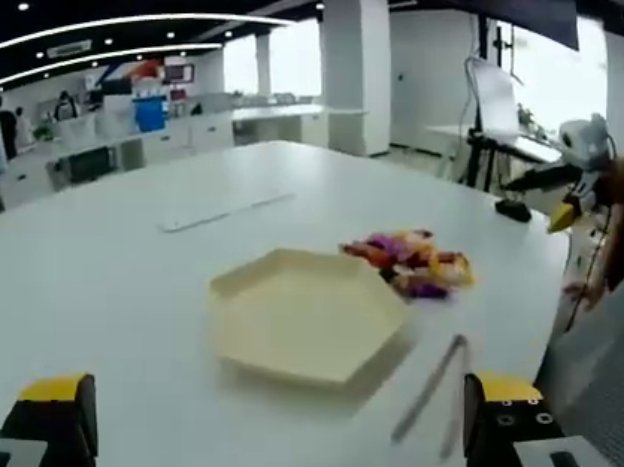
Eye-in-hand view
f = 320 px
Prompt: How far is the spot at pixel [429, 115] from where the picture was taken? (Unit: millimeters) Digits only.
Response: 4585

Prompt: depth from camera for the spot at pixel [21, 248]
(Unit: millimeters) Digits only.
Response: 460

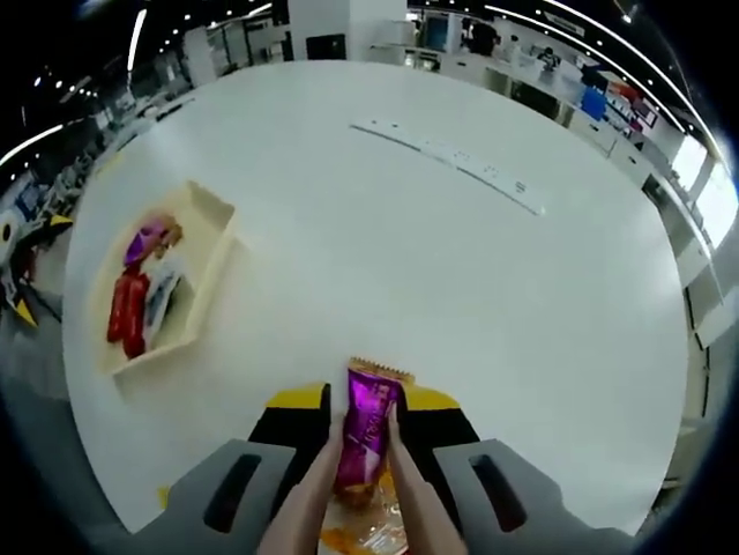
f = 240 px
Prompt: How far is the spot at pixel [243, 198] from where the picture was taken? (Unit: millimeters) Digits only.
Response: 238

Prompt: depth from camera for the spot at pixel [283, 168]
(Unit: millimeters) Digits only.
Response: 265

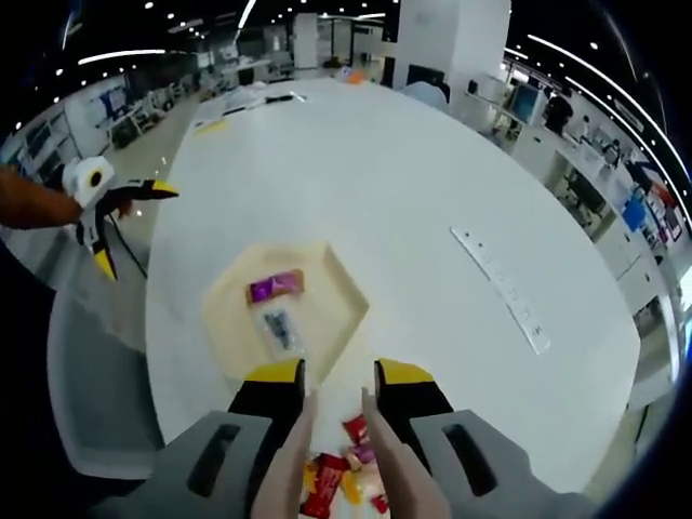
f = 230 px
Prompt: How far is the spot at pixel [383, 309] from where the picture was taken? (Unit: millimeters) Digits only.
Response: 310

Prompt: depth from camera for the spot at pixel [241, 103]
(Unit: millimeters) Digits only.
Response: 880

